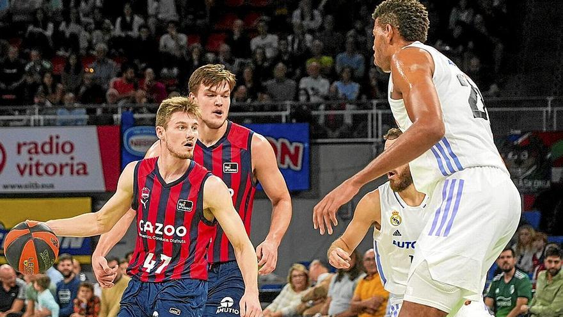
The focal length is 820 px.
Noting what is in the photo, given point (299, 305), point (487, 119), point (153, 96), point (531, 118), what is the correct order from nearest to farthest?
point (487, 119), point (299, 305), point (531, 118), point (153, 96)

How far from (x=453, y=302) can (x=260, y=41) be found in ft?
41.5

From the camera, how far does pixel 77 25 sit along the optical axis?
17125mm

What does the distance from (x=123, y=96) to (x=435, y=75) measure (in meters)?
11.6

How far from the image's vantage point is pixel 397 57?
149 inches

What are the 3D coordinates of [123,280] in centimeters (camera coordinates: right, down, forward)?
(-201, 155, 1046)

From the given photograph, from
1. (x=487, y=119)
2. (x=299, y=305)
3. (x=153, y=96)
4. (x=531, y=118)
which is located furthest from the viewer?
(x=153, y=96)

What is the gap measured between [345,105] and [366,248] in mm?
2263

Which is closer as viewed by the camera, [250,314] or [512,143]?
[250,314]

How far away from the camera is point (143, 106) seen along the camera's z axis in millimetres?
13312

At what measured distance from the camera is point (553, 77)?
598 inches

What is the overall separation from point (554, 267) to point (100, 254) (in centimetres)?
581

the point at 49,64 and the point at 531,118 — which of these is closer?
the point at 531,118

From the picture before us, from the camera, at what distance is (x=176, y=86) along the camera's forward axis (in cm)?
1513

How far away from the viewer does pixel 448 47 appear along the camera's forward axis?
14.8 metres

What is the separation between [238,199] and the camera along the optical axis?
5.55 meters

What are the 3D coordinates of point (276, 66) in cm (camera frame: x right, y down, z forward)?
(-10, -165, 1486)

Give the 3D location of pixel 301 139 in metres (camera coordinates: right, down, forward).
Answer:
(0.32, -0.30, 12.87)

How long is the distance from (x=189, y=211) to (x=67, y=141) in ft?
30.1

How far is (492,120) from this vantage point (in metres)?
12.3

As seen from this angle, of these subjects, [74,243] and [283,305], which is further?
[74,243]

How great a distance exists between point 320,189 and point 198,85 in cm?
779

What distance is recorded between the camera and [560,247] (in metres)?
10.5
